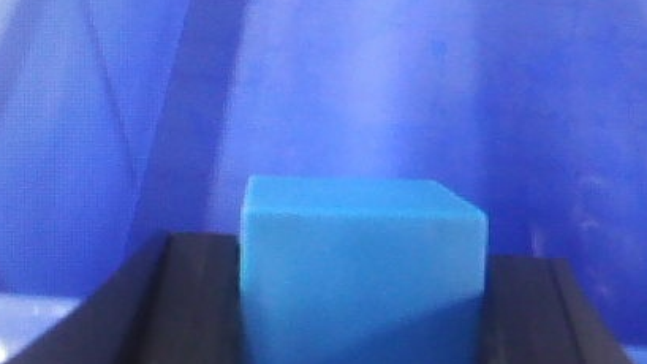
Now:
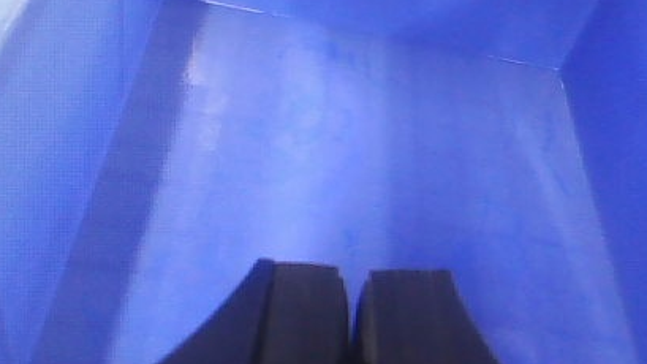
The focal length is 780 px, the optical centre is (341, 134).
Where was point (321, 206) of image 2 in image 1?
[408, 18]
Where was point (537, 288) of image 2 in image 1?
[630, 89]
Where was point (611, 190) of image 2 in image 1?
out of view
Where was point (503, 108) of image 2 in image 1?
out of view
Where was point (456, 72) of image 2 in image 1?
out of view
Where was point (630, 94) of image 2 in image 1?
out of view
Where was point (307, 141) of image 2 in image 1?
out of view
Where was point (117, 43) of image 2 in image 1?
out of view
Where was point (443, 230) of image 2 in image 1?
[532, 37]
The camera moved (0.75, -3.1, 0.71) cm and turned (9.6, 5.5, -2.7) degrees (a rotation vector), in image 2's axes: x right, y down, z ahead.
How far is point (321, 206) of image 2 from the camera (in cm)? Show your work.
In image 1: (408, 18)
Lens distortion: small
With the camera's turn undone = (408, 18) rotated by (-9.6, -5.5, 2.7) degrees = (335, 151)
Disparity in y = 151 − 206 = -55 px
Pixels from centre = 151 − 134 = 17 px
Depth = (focal length × move down − pixels from centre × move ahead) ÷ disparity = (780 × (-3.1) − 17 × 0.71) ÷ (-55) = (-2418 − 12.07) ÷ (-55) = -2430.07 ÷ (-55) = 44.2 cm
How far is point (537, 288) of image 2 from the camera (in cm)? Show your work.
In image 1: (630, 89)
Lens distortion: small
With the camera's turn undone = (630, 89) rotated by (-9.6, -5.5, 2.7) degrees = (547, 231)
Disparity in y = 231 − 288 = -57 px
Pixels from centre = 231 − 134 = 97 px
Depth = (focal length × move down − pixels from centre × move ahead) ÷ disparity = (780 × (-3.1) − 97 × 0.71) ÷ (-57) = (-2418 − 68.87) ÷ (-57) = -2486.87 ÷ (-57) = 43.6 cm
